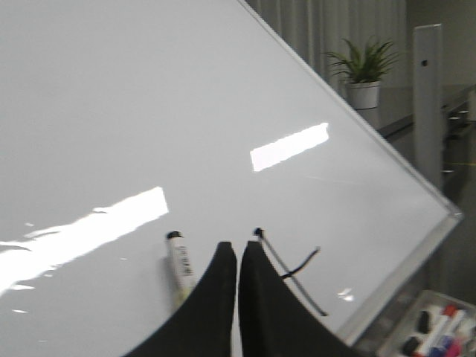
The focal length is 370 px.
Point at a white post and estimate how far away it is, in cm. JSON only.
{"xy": [428, 97], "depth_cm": 57.3}
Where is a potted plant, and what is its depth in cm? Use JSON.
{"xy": [364, 74], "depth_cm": 187.1}
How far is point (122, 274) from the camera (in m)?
0.294
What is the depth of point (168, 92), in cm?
45.5
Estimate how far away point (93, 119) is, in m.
0.375
